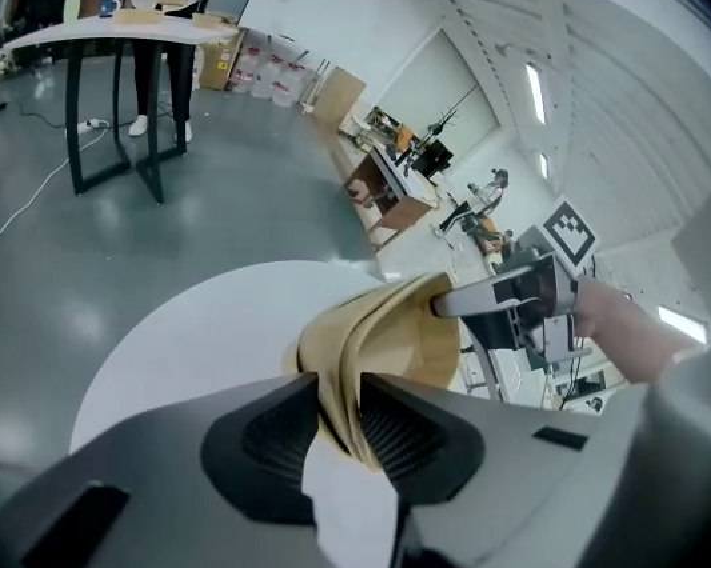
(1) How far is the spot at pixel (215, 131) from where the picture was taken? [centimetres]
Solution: About 103.4 centimetres
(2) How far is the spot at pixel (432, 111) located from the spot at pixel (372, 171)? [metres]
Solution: About 3.087 metres
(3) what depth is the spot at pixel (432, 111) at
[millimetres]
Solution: About 3047 millimetres
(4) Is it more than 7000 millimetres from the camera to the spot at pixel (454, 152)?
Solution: No
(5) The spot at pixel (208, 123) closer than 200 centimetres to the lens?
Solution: Yes
